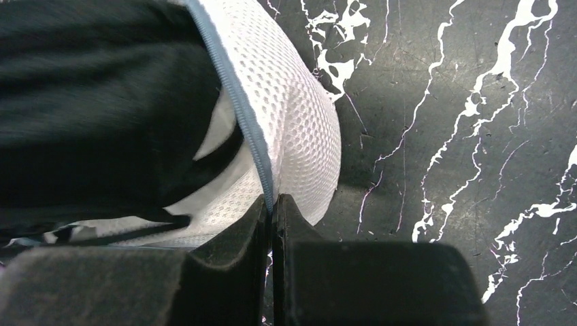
Tell me the distance between the surface at 306,150 and the surface at 460,159. Answer in millimeters.

121

So is the surface at 460,159 further from the camera than 300mm, would you say?

No

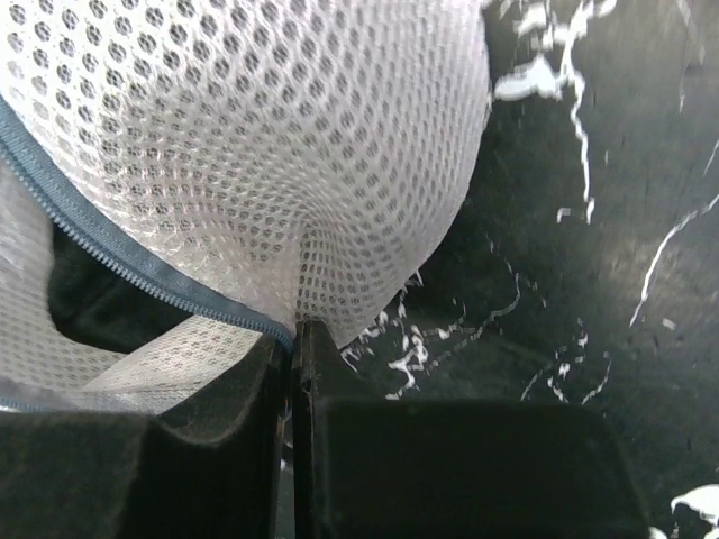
Tell me the distance between the surface at 611,113 and the surface at 404,371. Answer in millimeters.

117

So is the surface at 651,355 further from the camera than 300mm, would you say?

No

